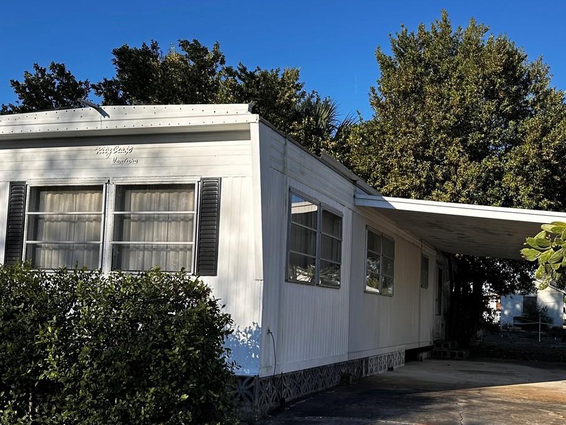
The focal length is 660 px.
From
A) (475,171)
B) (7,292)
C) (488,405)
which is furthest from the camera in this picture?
(475,171)

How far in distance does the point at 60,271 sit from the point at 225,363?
168 centimetres

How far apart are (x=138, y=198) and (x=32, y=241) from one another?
56.7 inches

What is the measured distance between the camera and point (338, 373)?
968 cm

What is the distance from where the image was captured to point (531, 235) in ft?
38.0

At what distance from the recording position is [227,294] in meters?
6.96

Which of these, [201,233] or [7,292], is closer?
[7,292]

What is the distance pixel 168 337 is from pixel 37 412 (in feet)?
4.48

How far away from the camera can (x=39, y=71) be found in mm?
20424

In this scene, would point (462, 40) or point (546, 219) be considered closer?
point (546, 219)

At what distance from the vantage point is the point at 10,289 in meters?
5.57

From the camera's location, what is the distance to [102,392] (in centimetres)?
504

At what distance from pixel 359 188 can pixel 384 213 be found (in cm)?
117

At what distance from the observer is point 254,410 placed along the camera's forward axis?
22.5 ft

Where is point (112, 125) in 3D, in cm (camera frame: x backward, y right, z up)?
(-754, -188, 95)

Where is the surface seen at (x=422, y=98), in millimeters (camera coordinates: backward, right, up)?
(-19251, 4051, 3269)

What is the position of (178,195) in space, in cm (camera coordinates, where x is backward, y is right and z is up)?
(-753, -117, 19)

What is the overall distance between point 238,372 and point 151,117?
2.91 meters

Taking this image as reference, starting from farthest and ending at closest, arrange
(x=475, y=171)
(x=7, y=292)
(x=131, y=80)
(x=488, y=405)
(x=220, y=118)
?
(x=131, y=80), (x=475, y=171), (x=488, y=405), (x=220, y=118), (x=7, y=292)

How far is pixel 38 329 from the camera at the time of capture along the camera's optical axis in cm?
539

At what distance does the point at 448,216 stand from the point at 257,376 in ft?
14.9

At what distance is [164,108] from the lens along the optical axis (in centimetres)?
734

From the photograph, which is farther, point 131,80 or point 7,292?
point 131,80
